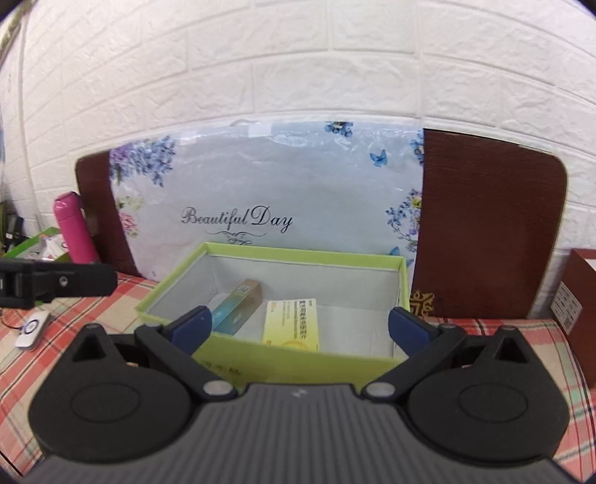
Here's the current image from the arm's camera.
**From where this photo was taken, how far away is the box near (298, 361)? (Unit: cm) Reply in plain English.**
The estimated depth of the box near (298, 361) from the camera is 21.2 cm.

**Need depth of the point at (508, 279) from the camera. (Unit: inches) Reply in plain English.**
In camera coordinates, the point at (508, 279) has a depth of 11.5 in.

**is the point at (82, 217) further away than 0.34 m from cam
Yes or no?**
yes

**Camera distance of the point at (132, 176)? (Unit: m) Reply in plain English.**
The point at (132, 176) appears at a camera distance of 0.384 m.

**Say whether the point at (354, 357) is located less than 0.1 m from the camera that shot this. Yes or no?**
no

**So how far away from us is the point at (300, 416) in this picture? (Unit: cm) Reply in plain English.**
Seen from the camera, the point at (300, 416) lies at a depth of 4.8 cm.

